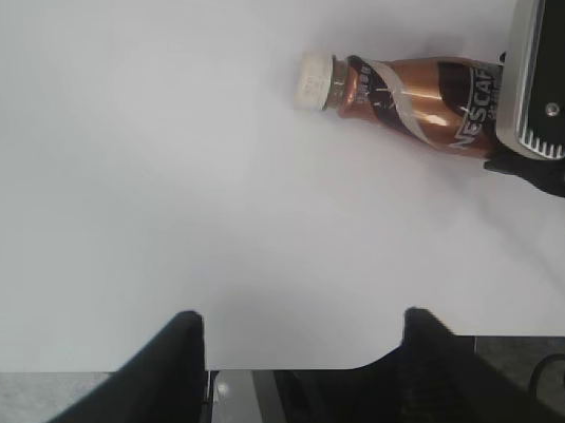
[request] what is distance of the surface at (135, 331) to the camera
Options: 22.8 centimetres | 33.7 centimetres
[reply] 33.7 centimetres
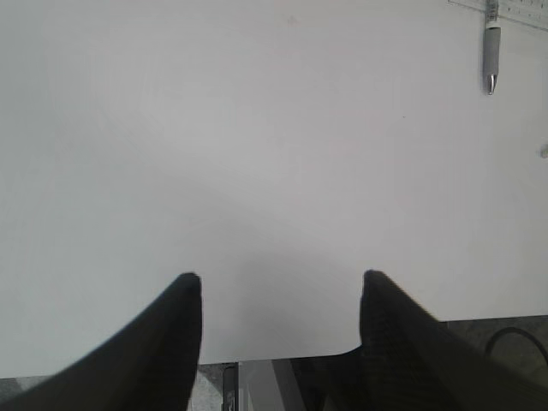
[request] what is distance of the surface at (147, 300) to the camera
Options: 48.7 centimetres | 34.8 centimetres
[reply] 34.8 centimetres
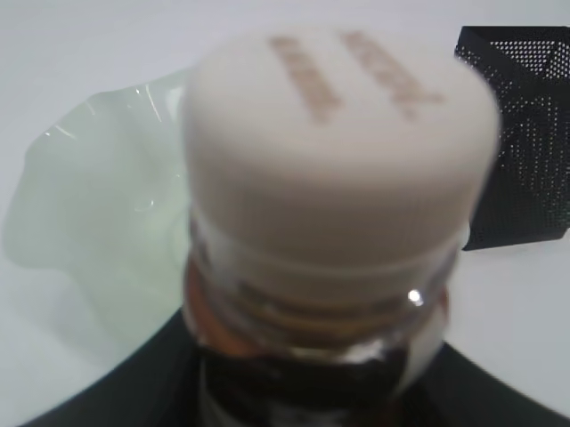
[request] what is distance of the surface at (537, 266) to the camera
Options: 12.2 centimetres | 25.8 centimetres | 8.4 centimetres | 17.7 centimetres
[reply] 25.8 centimetres
